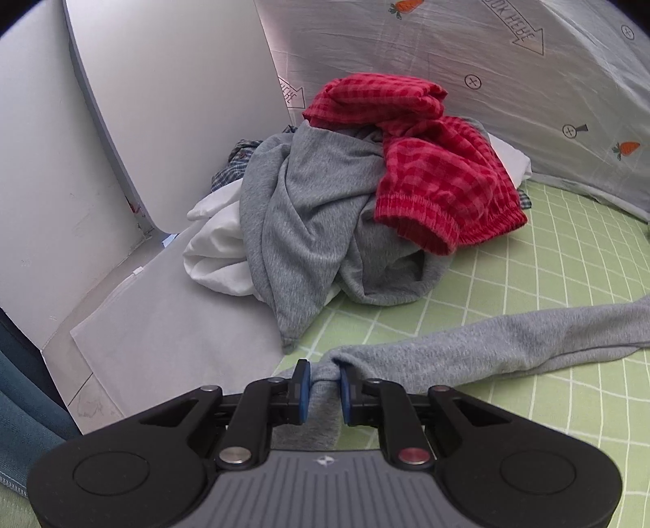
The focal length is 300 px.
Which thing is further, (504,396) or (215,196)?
(215,196)

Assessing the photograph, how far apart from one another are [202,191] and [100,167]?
178 mm

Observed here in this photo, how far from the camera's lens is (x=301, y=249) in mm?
252

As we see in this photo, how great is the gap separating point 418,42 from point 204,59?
1.205 ft

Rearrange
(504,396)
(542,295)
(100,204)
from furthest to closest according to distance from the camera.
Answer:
(100,204) → (542,295) → (504,396)

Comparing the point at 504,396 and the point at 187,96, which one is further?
the point at 187,96

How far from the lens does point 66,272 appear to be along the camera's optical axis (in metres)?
0.329

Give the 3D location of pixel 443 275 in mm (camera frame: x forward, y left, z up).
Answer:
(287, -118, 21)

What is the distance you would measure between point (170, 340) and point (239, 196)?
175 millimetres

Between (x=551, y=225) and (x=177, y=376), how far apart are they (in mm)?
501

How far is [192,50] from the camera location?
1.086 feet

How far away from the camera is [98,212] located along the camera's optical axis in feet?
1.156

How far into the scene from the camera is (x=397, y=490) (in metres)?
0.049

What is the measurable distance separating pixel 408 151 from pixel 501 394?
209 mm

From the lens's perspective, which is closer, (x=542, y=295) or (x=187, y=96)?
(x=542, y=295)

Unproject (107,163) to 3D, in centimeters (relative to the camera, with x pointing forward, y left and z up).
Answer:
(33.7, 32.7, 19.9)

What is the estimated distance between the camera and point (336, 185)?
0.870 ft

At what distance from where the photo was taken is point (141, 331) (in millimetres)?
295

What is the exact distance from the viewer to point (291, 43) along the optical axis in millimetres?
467

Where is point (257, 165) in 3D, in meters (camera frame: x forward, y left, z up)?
(0.288, 0.069, 0.134)

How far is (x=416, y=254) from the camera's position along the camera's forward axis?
301 mm

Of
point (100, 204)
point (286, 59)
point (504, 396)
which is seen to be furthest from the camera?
point (286, 59)

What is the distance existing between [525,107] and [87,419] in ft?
2.468
